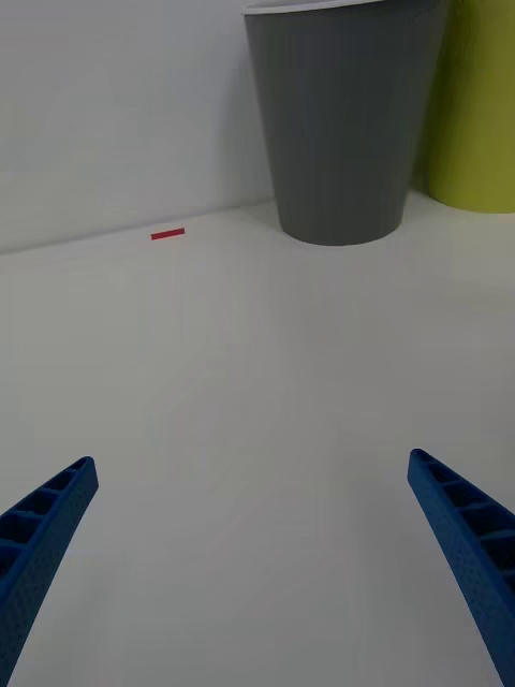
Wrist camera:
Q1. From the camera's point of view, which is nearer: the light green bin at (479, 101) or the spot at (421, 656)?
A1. the spot at (421, 656)

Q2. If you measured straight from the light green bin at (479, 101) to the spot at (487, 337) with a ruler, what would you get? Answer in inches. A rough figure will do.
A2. 11in

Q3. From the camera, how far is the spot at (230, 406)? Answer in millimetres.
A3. 316mm from the camera.

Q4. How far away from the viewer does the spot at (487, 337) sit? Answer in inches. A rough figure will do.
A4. It's roughly 14in from the lens.

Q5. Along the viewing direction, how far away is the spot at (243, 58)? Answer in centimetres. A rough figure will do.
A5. Somewhere near 50cm.

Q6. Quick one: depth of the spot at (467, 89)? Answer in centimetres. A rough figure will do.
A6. Roughly 45cm.

